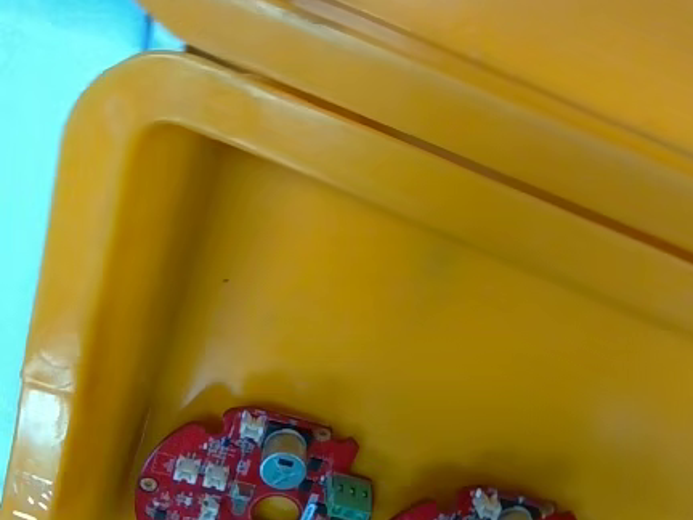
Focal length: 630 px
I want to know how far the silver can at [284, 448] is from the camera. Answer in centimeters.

21.8 cm

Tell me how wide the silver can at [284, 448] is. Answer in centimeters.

1.5 cm

